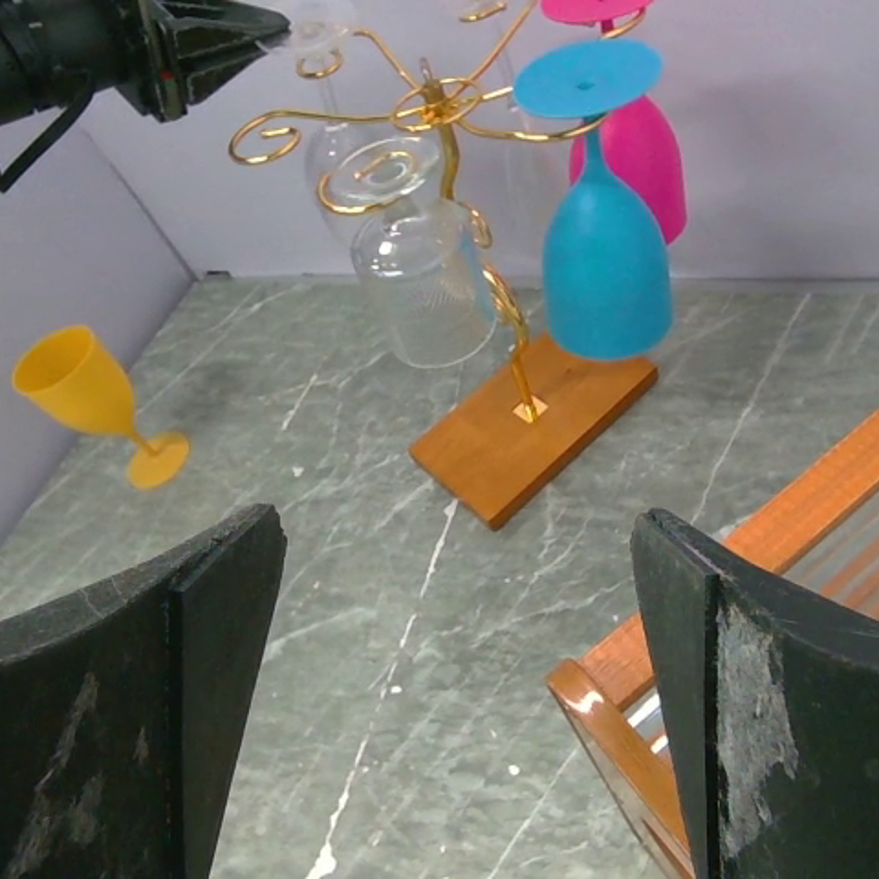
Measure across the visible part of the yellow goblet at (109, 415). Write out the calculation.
Real size ≈ 18.5 cm
Endpoints: (36, 342), (171, 477)
Size in the image = √((171 − 36)² + (477 − 342)²) = 191 px
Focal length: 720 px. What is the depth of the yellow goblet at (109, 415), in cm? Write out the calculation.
Distance = focal length × real size ÷ size in the image = 720 × 18.5 ÷ 191 = 69.7 cm
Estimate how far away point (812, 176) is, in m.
0.628
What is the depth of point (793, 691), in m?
0.078
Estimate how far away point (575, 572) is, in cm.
57.6
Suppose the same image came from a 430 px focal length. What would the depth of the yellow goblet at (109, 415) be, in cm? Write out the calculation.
Distance = focal length × real size ÷ size in the image = 430 × 18.5 ÷ 191 = 41.6 cm
